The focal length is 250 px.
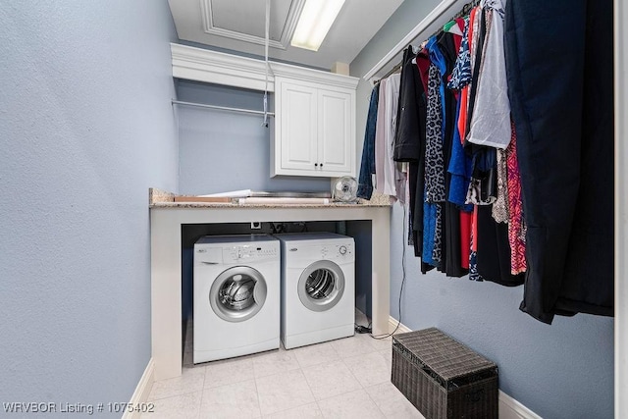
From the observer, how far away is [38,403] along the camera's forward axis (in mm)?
607

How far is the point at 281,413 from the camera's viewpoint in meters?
1.29

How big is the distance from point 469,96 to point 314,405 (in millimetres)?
1578

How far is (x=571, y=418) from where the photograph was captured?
100cm

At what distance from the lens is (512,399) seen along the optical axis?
1.22m

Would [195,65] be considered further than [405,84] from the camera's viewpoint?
Yes

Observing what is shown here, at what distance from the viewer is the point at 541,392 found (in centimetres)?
111

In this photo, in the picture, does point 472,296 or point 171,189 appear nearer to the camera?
point 472,296

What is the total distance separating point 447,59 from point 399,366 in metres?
1.55

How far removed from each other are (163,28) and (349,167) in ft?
6.25

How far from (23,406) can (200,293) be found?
1.10m

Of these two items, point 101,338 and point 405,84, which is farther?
point 405,84

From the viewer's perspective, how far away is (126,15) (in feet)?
3.70

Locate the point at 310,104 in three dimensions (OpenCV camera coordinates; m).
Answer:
(-0.03, -1.04, 2.53)

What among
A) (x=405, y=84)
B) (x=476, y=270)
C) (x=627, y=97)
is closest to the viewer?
(x=627, y=97)

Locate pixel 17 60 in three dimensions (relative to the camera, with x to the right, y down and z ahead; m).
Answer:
(-0.65, -0.33, 0.56)

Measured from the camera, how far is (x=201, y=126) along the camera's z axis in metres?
2.55

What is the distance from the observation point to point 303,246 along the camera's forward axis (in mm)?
1903

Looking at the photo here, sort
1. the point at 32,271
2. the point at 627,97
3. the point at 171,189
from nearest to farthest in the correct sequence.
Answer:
the point at 627,97 < the point at 32,271 < the point at 171,189

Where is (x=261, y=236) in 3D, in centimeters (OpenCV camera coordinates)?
(-43, 23, 209)

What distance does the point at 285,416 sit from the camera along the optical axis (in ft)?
4.17

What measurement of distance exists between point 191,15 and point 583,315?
3.18 meters

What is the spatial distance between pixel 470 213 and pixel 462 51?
0.58 meters
